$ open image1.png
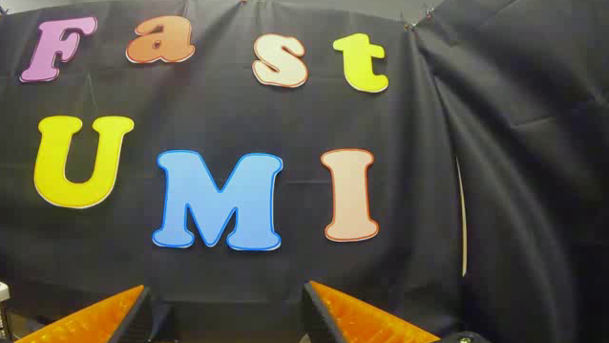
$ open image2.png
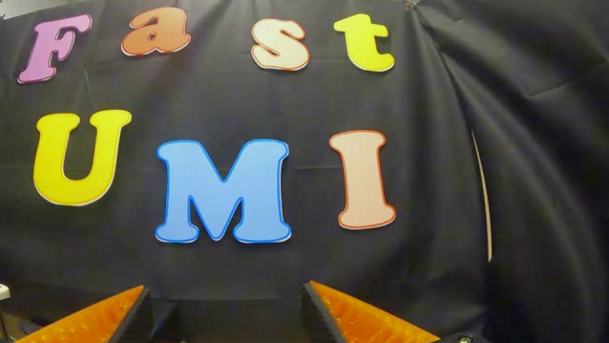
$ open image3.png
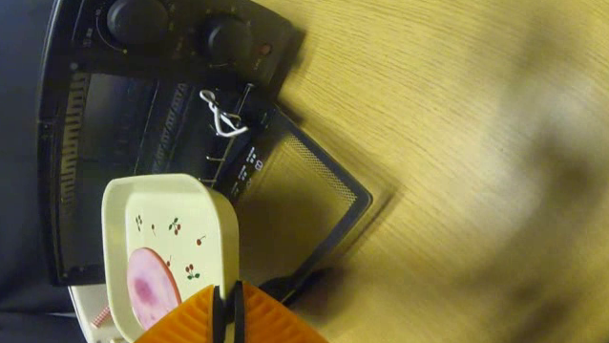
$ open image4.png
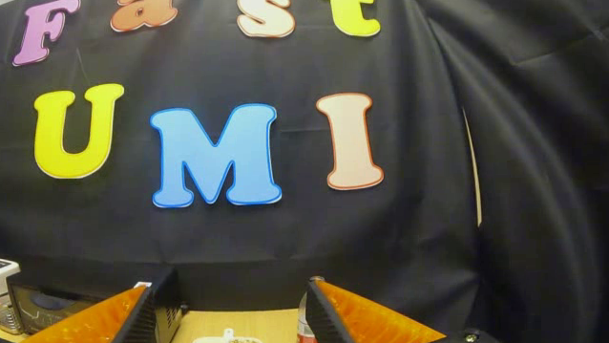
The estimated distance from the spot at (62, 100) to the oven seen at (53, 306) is 67.3 cm.
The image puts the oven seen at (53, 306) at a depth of 38.0 cm.
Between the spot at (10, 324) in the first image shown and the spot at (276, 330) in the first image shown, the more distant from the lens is the spot at (276, 330) in the first image shown.
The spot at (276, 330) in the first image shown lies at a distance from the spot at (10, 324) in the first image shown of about 66.0 cm.
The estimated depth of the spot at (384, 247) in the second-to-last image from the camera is 20.5 cm.
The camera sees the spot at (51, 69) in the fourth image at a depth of 66.9 cm.
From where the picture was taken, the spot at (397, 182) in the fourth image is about 82.8 cm away.
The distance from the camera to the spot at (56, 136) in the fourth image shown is 66.1 cm.
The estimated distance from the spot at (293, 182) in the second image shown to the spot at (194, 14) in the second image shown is 67.7 cm.
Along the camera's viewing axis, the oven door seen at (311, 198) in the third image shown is 19.4 cm out.
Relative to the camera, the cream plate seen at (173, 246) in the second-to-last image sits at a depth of 17.6 cm.
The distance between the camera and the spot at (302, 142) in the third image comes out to 19.8 cm.
